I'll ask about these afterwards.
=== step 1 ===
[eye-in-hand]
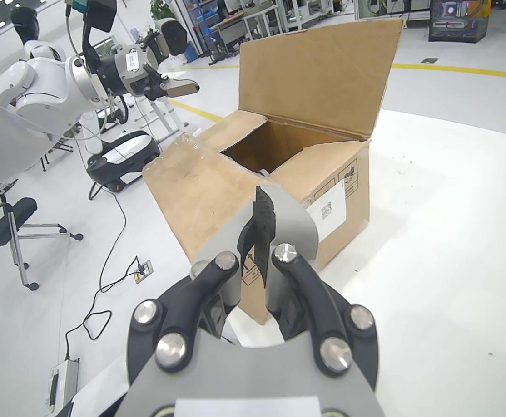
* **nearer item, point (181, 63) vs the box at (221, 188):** box at (221, 188)
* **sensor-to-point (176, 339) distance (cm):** 6
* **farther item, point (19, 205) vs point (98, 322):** point (19, 205)
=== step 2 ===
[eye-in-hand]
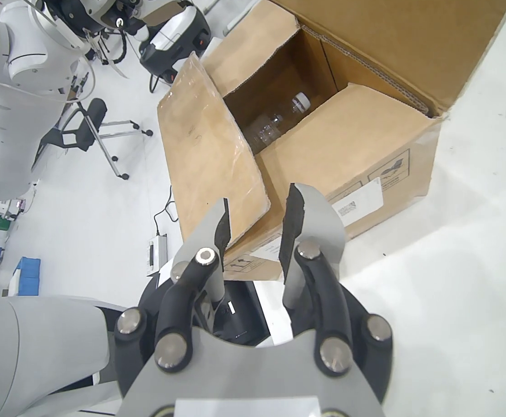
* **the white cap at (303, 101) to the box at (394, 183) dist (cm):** 23
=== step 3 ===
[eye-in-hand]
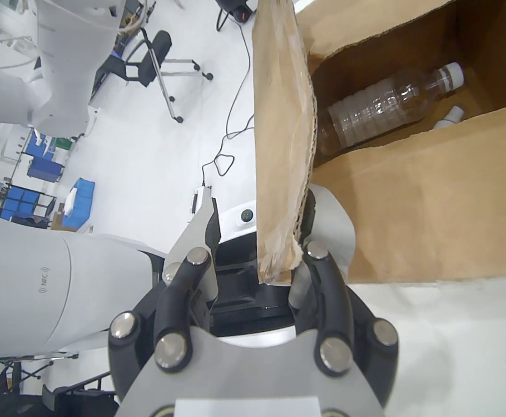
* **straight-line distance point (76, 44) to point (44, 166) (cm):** 513
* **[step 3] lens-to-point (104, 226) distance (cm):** 237
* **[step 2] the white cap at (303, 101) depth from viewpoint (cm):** 35
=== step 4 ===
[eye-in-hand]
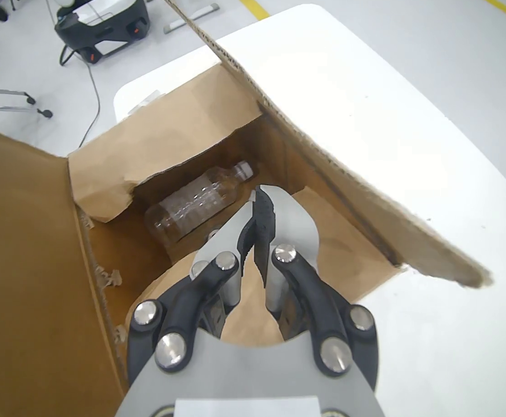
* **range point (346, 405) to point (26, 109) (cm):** 254
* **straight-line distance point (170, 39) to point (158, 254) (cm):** 194
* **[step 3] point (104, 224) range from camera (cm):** 240
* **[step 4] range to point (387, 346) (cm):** 27
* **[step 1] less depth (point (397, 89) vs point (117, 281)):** point (117, 281)
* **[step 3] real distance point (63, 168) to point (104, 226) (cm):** 295
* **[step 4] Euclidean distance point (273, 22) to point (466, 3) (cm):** 187
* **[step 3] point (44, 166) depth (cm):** 388
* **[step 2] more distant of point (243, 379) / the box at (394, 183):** box at (394, 183)
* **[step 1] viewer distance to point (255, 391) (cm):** 6
